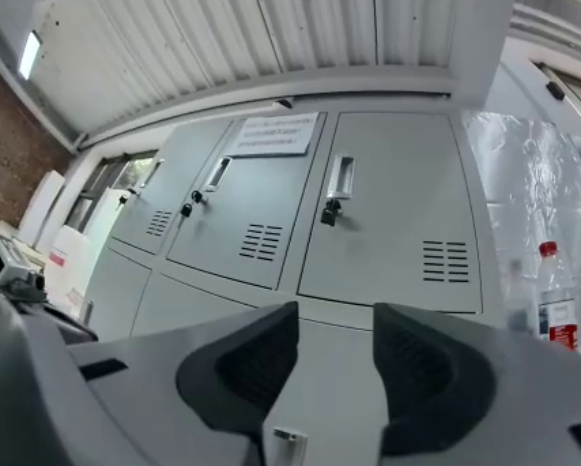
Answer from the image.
Give me the depth of point column 238, row 59.
=> 131.5 centimetres
Which has the larger depth value, point column 384, row 136 or point column 251, row 329?
=> point column 384, row 136
Please report the distance between the lens and point column 350, row 339.
=> 24.8 centimetres
